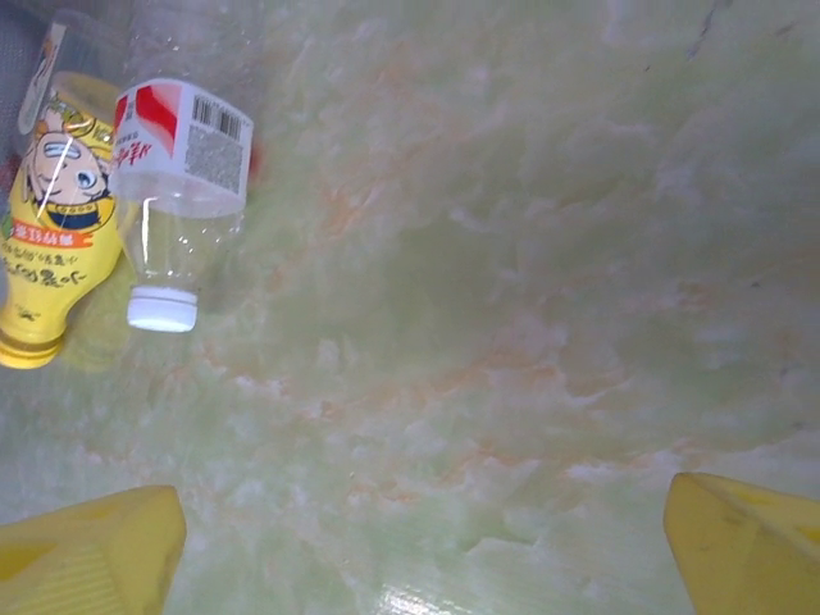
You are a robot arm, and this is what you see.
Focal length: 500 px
Which edge of the image, right or left, is the gripper closer to than the labelled bottle at (192, 99) is? -> right
To keep the white cap at (158, 308) in the shot while discarding one half, right or left, which half goes? -> right
Moving the yellow bottle at (60, 246) away from the photo's centre by pushing: which side is the pusher on, left or right? -> right
Would sliding the labelled bottle at (192, 99) rightward in the image start closing the horizontal gap to the yellow bottle at (60, 246)? -> no
Drag the white cap at (158, 308) horizontally toward the nearest side edge of the frame. Which of its sides is at the back, left or right? -> right
To crop the labelled bottle at (192, 99) out of the photo while keeping the white cap at (158, 308), which edge should you trim from: bottom or top? -> top
